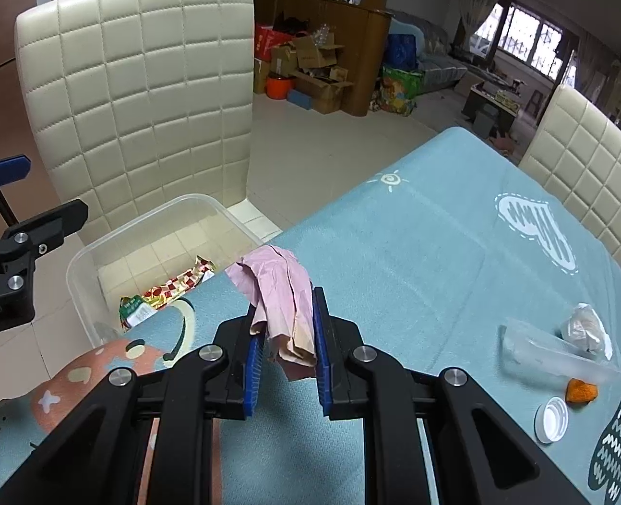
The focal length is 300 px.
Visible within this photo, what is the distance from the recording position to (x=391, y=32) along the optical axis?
1.966 meters

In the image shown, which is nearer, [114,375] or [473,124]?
[114,375]

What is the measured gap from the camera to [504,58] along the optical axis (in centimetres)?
360.1

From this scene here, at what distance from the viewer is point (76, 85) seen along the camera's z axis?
0.259 metres

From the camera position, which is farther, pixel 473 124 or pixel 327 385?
pixel 473 124

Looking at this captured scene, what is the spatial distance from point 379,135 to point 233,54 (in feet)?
5.802

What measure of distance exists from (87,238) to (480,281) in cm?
59.2

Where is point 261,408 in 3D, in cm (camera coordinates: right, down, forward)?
(-2.6, 8.9, 15.0)

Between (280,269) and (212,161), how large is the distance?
1.602ft

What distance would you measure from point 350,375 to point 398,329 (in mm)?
134

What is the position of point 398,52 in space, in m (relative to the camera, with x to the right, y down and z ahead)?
(0.789, -1.669, 2.022)

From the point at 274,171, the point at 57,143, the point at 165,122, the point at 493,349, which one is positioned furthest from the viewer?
the point at 274,171

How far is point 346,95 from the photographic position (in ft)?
6.660

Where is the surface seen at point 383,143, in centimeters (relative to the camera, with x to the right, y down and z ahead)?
(51.5, -73.9, 190.7)

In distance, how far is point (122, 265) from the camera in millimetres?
510

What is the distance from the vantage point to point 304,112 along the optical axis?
6.600ft

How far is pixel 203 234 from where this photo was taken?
59.0 cm

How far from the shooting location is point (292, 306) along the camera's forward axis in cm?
10.0

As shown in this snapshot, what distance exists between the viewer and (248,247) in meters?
0.434

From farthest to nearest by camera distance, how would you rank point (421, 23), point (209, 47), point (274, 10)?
point (421, 23) > point (274, 10) > point (209, 47)

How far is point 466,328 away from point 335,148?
5.562ft

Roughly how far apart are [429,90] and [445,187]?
3.284 m

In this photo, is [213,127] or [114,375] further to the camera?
[213,127]
